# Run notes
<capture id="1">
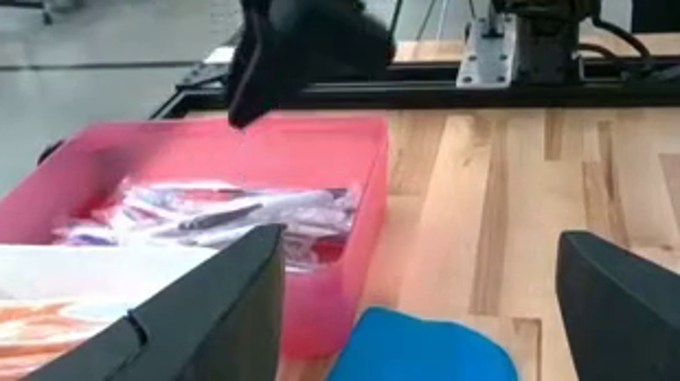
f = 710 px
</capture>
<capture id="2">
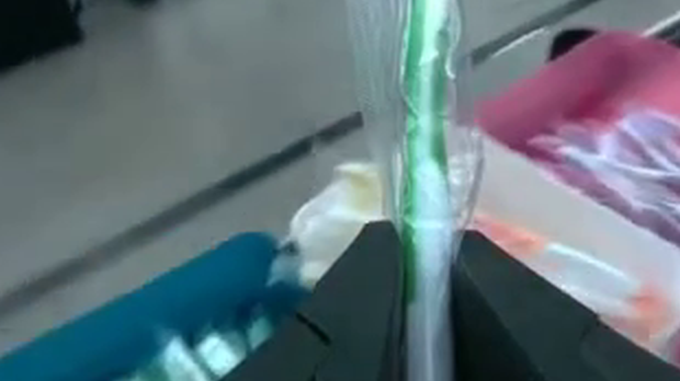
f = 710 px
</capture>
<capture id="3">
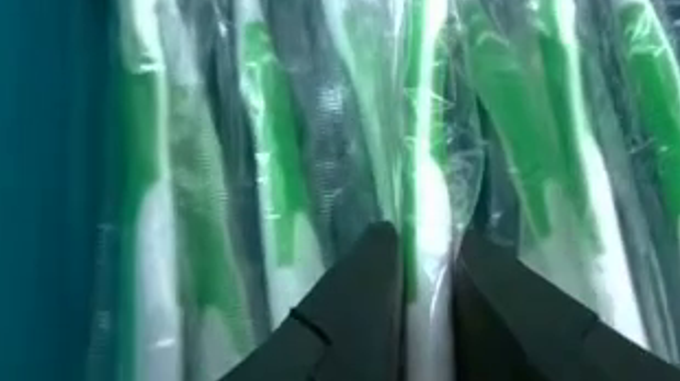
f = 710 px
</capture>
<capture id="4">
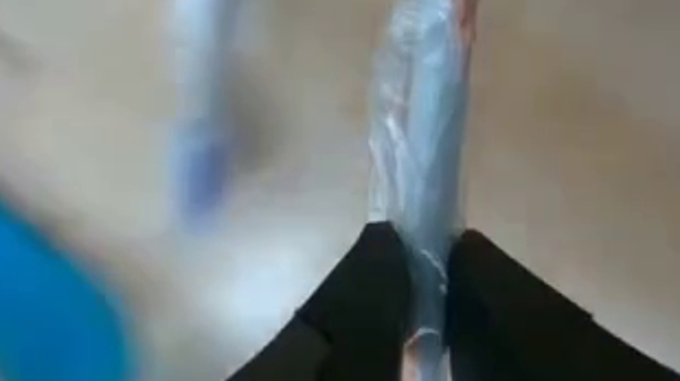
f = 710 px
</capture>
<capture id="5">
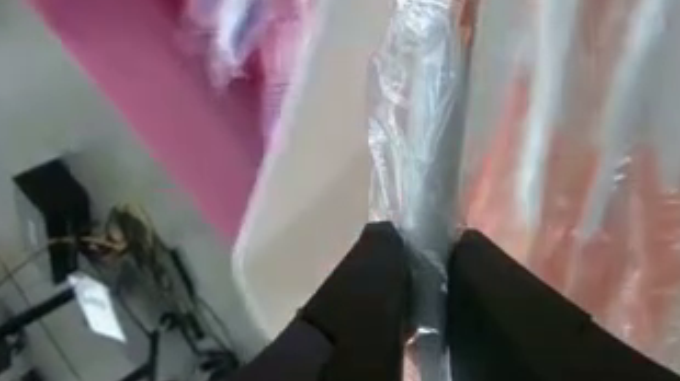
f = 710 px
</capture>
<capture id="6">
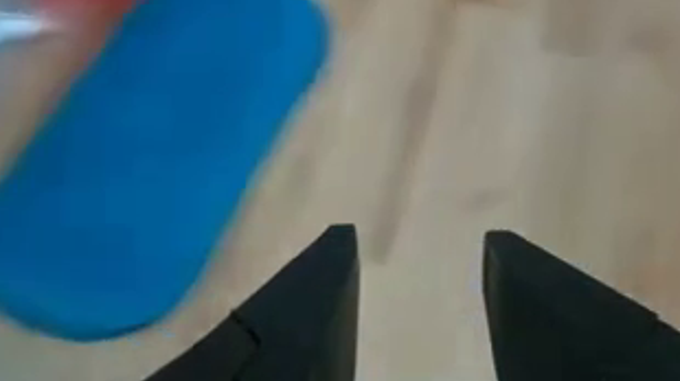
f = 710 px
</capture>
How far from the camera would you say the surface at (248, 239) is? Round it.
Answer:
Somewhere near 29 cm.
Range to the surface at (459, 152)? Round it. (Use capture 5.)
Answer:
9 cm from the camera.
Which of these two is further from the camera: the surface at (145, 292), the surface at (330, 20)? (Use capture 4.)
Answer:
Looks like the surface at (145, 292).
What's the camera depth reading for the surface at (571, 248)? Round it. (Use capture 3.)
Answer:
13 cm or so.
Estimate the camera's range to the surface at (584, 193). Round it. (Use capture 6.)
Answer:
30 cm.
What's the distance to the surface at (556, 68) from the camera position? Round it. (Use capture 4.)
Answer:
13 cm from the camera.
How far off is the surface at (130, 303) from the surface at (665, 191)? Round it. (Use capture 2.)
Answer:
Looks like 34 cm.
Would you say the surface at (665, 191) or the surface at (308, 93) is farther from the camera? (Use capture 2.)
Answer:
The surface at (308, 93) lies farther out.
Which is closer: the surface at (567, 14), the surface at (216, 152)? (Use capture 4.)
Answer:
Should be the surface at (567, 14).
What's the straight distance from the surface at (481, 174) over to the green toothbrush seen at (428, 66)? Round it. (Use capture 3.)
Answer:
About 2 cm, straight-line.
